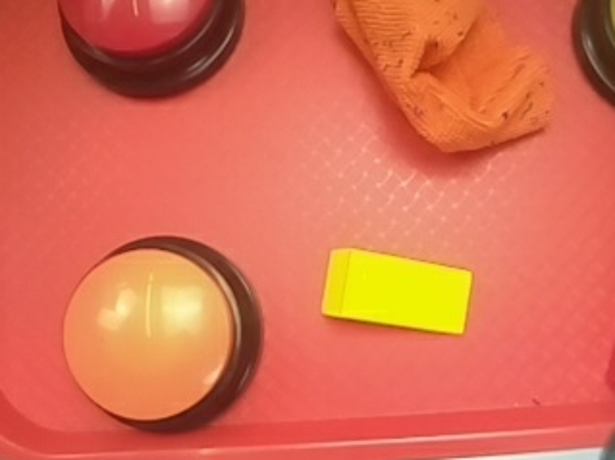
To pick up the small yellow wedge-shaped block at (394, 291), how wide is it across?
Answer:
about 3.1 cm
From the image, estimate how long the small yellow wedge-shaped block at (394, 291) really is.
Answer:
about 6.6 cm
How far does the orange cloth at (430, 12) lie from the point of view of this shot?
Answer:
about 27.5 cm
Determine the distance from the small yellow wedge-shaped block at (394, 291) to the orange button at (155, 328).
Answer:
about 10.4 cm
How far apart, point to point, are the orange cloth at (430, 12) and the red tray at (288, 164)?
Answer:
about 9.4 cm
